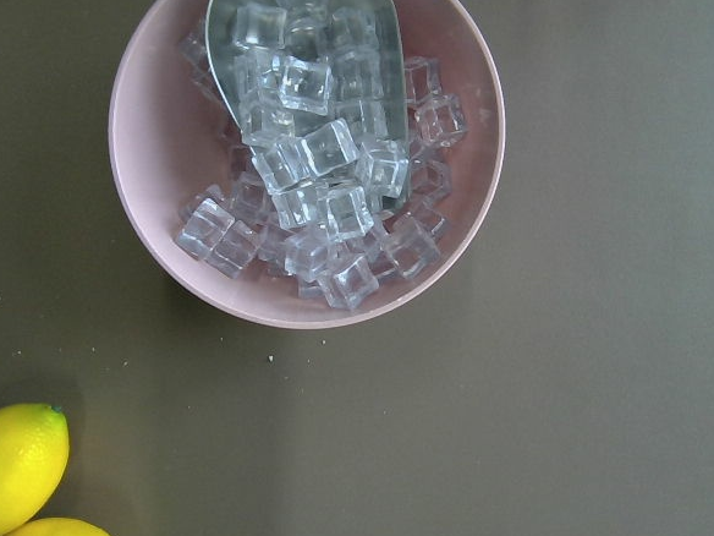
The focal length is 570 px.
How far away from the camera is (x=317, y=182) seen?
295 mm

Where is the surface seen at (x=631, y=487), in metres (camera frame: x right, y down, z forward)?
(0.182, 0.146, 0.375)

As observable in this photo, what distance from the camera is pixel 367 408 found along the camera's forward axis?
0.379 meters

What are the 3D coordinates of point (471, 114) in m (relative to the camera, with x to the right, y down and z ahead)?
(0.063, -0.085, 0.314)

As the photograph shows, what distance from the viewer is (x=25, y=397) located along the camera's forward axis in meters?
0.383

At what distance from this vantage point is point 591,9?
378 mm

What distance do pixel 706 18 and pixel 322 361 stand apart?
0.344 meters

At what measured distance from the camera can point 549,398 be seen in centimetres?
37.7

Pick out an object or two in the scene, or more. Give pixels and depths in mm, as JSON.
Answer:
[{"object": "metal scoop", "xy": [373, 26], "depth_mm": 286}]

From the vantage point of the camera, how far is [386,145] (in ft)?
0.962

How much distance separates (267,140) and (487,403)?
8.74 inches

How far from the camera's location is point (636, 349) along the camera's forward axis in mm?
376

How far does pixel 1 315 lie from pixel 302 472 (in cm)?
23.1

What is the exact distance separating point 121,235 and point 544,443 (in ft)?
1.039

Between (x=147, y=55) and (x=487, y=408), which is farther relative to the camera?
(x=487, y=408)

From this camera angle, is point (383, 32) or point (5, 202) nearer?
point (383, 32)

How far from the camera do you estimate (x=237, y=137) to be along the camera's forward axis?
0.359 m
